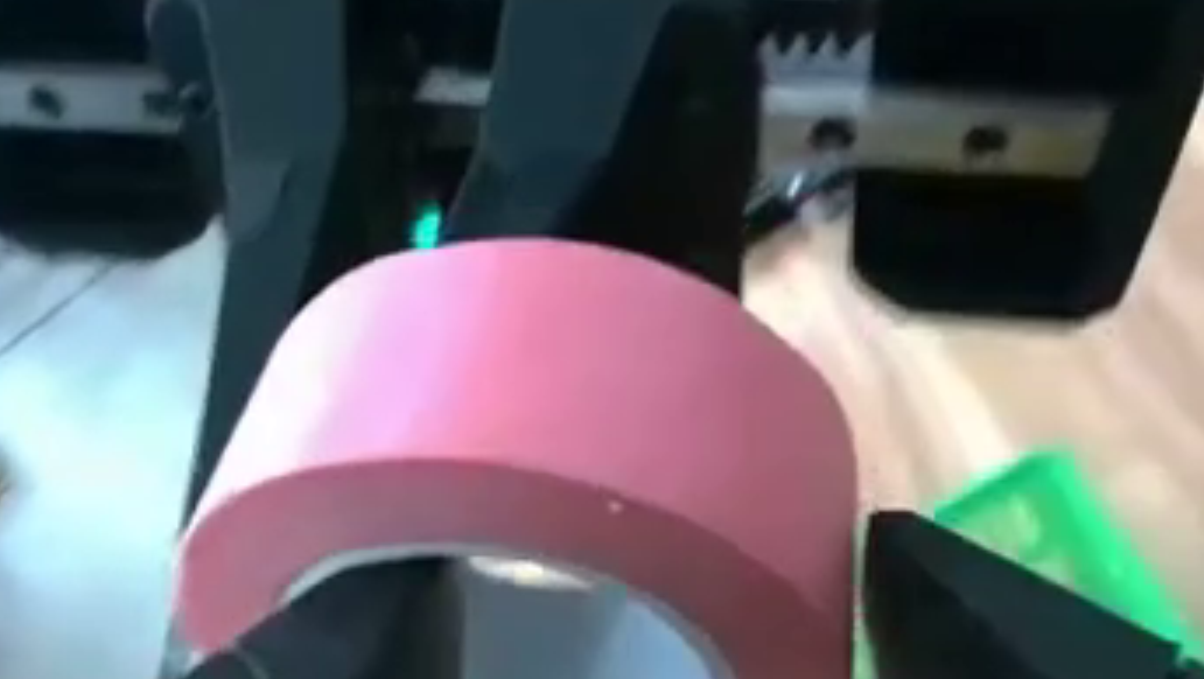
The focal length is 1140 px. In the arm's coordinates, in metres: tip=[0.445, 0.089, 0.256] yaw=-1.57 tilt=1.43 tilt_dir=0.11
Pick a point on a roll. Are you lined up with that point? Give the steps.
Roll: pixel (516, 446)
Where the gripper would land if it went straight down: (683, 582)
Offset right in the image ~ 0.004 m
Offset up in the image ~ -0.016 m, ignoring height (the point only appears above the landing spot because of the viewpoint)
Image right, in the arm's axes = (cos(yaw), sin(yaw)) = (cos(-1.57), sin(-1.57)) = (0.001, -1.000)
Image up, in the arm's axes = (-sin(yaw), cos(yaw)) = (1.000, 0.001)
Move = offset right * image right + offset up * image up = 0.004 * (0.001, -1.000) + (-0.016) * (1.000, 0.001) = (-0.016, -0.004) m
New position = tip + move = (0.445, 0.089) + (-0.016, -0.004) = (0.429, 0.085) m
Distance to move = sqrt((-0.016)**2 + (-0.004)**2) = 0.016 m
Lined up (within 0.02 m)? 0.016 < 0.02, so yes
